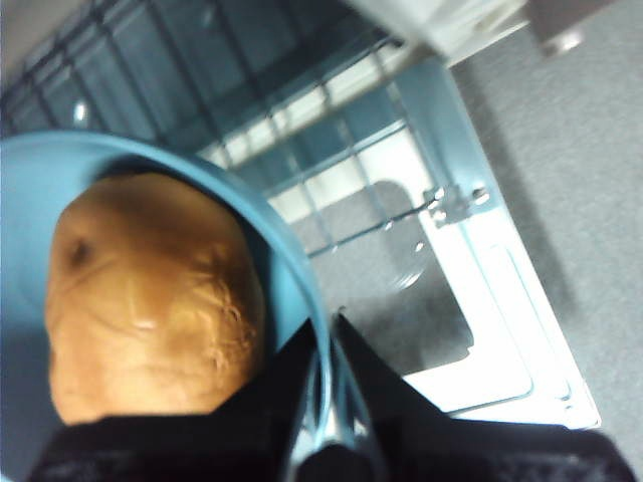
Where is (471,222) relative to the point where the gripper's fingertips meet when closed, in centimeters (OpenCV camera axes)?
(6.0, -3.3, 5.7)

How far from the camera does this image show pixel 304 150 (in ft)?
0.688

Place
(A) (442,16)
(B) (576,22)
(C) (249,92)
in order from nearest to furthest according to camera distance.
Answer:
(B) (576,22) → (A) (442,16) → (C) (249,92)

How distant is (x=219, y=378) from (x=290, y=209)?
117 mm

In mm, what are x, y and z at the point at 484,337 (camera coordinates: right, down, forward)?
(69, 44, 201)

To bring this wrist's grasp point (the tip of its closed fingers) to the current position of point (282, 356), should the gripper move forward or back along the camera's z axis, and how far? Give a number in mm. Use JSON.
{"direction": "back", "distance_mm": 32}

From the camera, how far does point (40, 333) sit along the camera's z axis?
0.500 ft

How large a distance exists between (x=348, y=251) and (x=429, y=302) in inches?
2.09

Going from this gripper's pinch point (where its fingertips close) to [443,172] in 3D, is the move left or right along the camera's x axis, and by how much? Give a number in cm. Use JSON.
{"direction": "right", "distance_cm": 4.8}

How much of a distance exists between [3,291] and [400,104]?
159 millimetres

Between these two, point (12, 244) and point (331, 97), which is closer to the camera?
point (12, 244)

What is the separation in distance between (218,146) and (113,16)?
9.7 centimetres

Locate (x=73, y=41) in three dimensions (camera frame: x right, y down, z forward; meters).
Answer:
(-0.145, -0.112, 0.258)

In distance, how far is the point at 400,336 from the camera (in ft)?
0.848

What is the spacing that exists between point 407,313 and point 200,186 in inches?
6.35

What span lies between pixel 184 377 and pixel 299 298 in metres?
0.040

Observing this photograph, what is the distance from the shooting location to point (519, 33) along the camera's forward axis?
0.203m

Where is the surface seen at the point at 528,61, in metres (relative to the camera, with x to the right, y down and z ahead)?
(0.089, -0.080, 0.204)

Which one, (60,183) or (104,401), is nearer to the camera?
(104,401)

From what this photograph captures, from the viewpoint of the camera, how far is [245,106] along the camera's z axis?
22.6 centimetres

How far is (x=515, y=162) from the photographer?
0.710 ft

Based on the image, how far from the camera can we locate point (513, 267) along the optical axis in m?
0.188

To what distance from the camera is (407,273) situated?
248mm

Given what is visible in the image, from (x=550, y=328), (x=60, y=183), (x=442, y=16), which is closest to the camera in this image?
(x=442, y=16)

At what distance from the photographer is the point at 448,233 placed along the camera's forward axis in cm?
19.6

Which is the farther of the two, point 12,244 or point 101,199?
point 12,244

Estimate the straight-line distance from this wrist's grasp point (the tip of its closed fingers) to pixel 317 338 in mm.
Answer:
24
